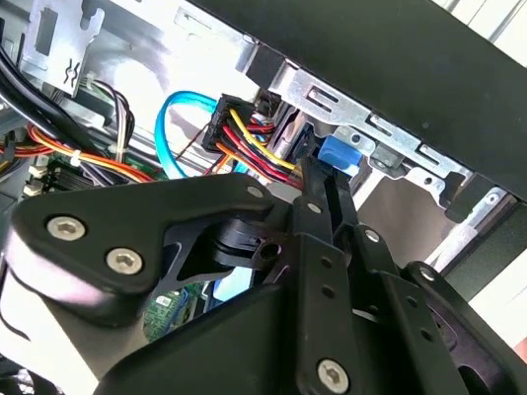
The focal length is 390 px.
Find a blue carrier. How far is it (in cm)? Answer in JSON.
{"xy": [338, 154], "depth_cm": 15.2}
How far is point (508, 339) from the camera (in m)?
0.437
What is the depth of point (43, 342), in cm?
7.0
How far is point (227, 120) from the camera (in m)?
0.155
